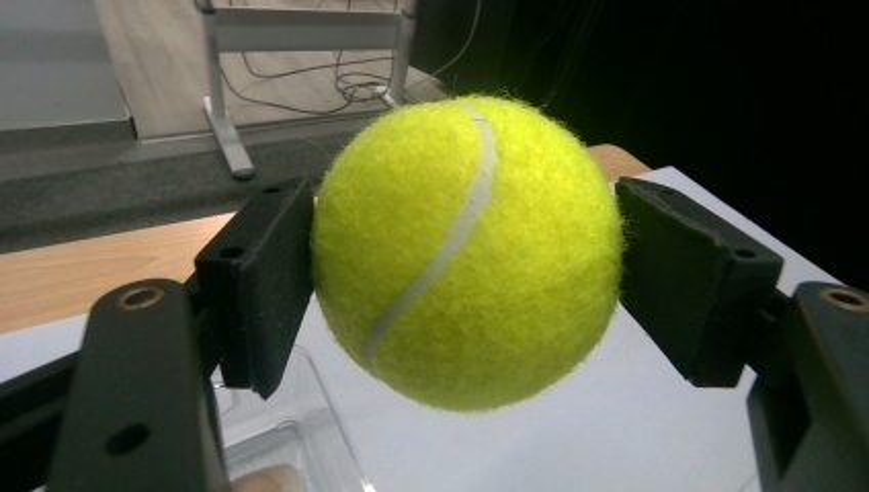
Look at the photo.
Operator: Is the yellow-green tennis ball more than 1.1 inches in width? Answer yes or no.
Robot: Yes
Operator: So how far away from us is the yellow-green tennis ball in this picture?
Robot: Close to 2.7 inches.
